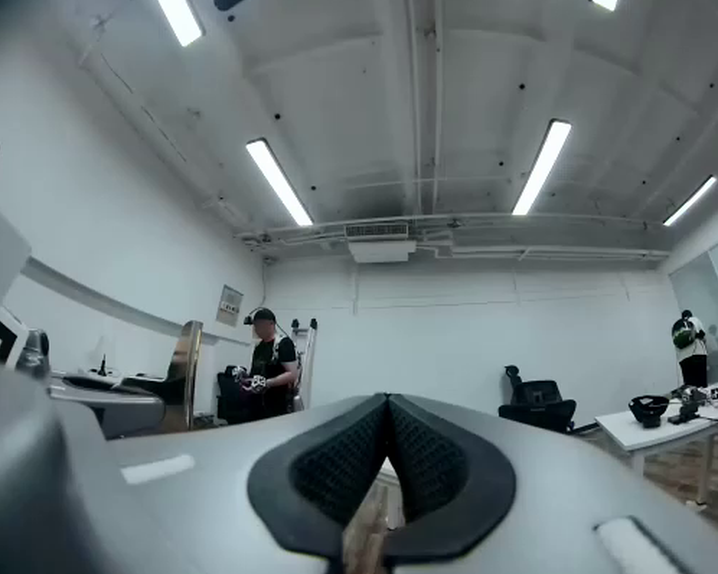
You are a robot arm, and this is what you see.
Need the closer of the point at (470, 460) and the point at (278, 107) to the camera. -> point at (470, 460)
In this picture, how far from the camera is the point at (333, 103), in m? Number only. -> 2.35
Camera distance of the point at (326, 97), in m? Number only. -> 2.27
